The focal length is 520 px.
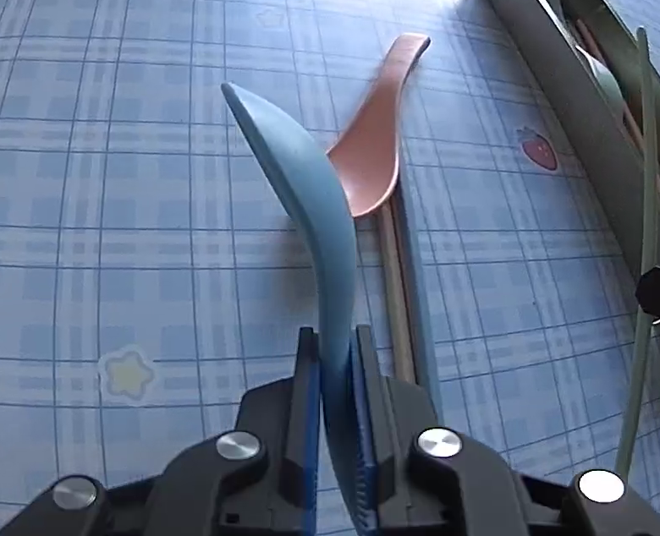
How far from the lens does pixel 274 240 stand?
207 millimetres

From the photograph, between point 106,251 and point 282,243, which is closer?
point 106,251

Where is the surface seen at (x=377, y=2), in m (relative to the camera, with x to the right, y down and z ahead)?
(0.030, -0.161, 0.288)

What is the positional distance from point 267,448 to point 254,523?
0.015 meters

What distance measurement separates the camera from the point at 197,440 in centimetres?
16.9

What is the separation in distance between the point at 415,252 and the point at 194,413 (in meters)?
0.107

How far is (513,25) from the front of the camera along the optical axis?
31.5cm

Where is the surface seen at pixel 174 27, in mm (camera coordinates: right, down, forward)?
(-78, -119, 233)

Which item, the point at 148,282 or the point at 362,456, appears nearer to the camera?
the point at 362,456

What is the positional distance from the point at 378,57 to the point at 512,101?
0.289 feet

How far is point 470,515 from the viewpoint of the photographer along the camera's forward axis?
0.067 m

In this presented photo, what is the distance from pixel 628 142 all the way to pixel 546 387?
14.1cm

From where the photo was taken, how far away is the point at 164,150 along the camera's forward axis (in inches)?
8.11

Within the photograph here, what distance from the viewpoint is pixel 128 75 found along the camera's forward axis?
21.4 centimetres

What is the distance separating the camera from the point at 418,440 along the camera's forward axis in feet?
0.270

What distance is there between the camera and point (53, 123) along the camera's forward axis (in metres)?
0.194

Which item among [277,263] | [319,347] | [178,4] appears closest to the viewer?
[319,347]

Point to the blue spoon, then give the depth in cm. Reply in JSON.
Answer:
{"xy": [305, 183], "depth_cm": 10.7}
